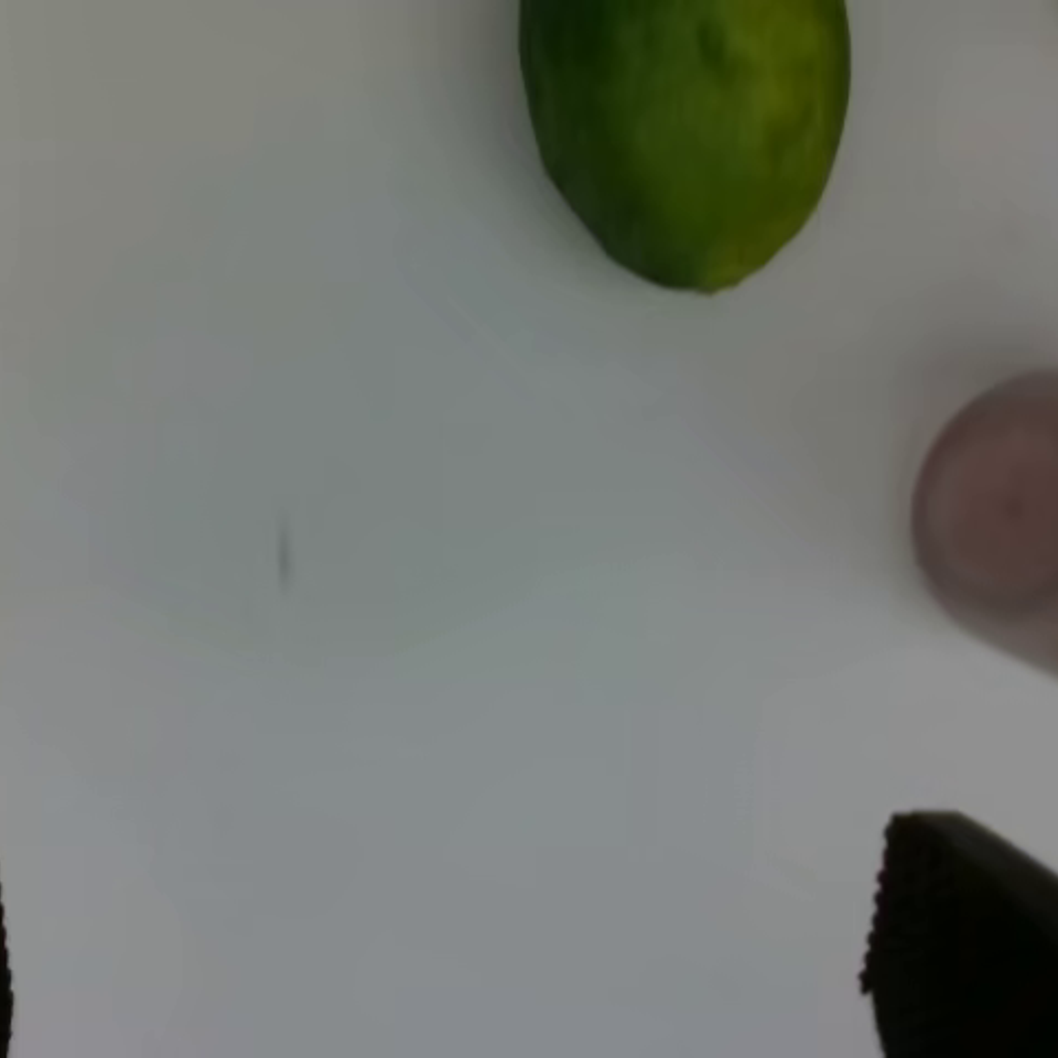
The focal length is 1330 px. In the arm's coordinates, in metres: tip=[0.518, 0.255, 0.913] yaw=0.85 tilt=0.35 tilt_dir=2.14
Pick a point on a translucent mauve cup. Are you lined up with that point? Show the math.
Translucent mauve cup: pixel (1012, 519)
Going straight down, the gripper lands at: (341, 624)
Gap right in the picture ~ 0.132 m
Gap up in the picture ~ 0.023 m
Picture right, in the arm's axes = (cos(yaw), sin(yaw)) = (cos(0.85), sin(0.85)) = (0.660, 0.751)
Picture up, in the arm's axes = (-sin(yaw), cos(yaw)) = (-0.751, 0.660)
Move = gap right * picture right + gap up * picture up = 0.132 * (0.660, 0.751) + 0.023 * (-0.751, 0.660) = (0.070, 0.114) m
Target = tip + move = (0.518, 0.255) + (0.070, 0.114) = (0.588, 0.369) m
Distance to move = sqrt(0.070**2 + 0.114**2) = 0.134 m
Lined up (within 0.02 m)? 0.134 >= 0.02, so no
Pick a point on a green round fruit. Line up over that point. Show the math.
Green round fruit: pixel (686, 122)
Going straight down, the gripper lands at: (341, 624)
Gap right in the picture ~ 0.060 m
Gap up in the picture ~ 0.095 m
Picture right, in the arm's axes = (cos(yaw), sin(yaw)) = (cos(0.85), sin(0.85)) = (0.660, 0.751)
Picture up, in the arm's axes = (-sin(yaw), cos(yaw)) = (-0.751, 0.660)
Move = gap right * picture right + gap up * picture up = 0.060 * (0.660, 0.751) + 0.095 * (-0.751, 0.660) = (-0.032, 0.108) m
Target = tip + move = (0.518, 0.255) + (-0.032, 0.108) = (0.486, 0.363) m
Distance to move = sqrt((-0.032)**2 + 0.108**2) = 0.113 m
Lined up before the move (within 0.02 m)? 0.113 >= 0.02, so no
